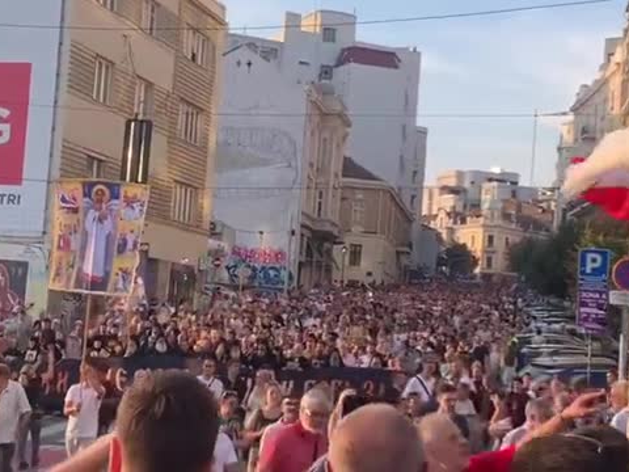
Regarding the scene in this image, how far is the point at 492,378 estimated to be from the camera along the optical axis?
22.1m

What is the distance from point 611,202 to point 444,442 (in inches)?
74.5

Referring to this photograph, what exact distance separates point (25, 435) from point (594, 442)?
13.2m

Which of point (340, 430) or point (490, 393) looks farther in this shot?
point (490, 393)

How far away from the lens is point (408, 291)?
2979 inches

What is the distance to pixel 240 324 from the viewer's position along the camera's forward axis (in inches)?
1184

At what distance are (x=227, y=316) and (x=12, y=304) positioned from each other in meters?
6.51

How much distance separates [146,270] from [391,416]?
42.6 metres

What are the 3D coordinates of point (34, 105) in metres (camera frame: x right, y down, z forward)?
(-7.96, -3.71, 37.97)

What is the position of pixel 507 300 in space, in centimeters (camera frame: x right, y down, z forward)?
(1138, 382, 7925)

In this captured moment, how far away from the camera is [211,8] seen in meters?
51.7

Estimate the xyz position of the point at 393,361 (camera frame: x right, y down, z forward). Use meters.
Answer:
(1.32, 2.09, 22.40)

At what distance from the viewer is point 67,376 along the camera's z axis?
2049 centimetres

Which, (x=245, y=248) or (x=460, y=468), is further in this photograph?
(x=245, y=248)

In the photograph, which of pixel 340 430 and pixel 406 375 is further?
pixel 406 375

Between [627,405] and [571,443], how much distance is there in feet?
28.9

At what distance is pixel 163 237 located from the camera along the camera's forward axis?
46.8 meters

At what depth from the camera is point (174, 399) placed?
3.02 meters

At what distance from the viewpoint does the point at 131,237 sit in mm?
19361

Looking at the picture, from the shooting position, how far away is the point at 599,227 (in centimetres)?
4853

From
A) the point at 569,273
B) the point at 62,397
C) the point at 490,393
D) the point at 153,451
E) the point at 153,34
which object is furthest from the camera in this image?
the point at 569,273

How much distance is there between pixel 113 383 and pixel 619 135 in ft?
40.8

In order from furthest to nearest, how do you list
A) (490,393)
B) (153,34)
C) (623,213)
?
1. (153,34)
2. (490,393)
3. (623,213)
